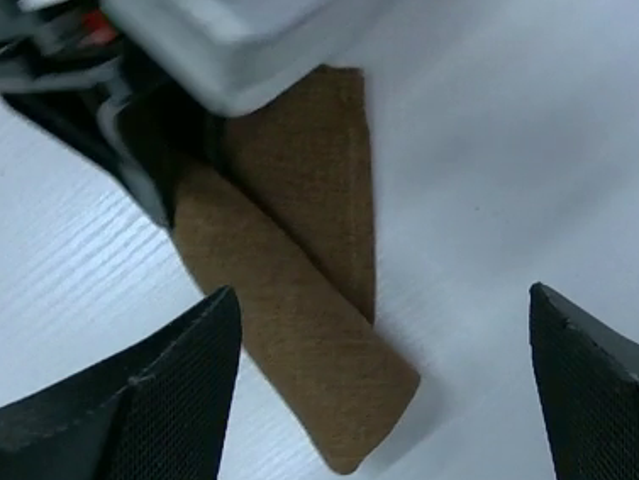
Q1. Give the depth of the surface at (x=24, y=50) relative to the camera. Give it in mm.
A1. 189mm.

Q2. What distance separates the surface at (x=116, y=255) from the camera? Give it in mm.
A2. 302mm.

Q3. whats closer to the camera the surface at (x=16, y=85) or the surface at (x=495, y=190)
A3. The surface at (x=16, y=85).

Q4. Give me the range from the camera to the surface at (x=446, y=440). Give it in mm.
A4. 272mm.

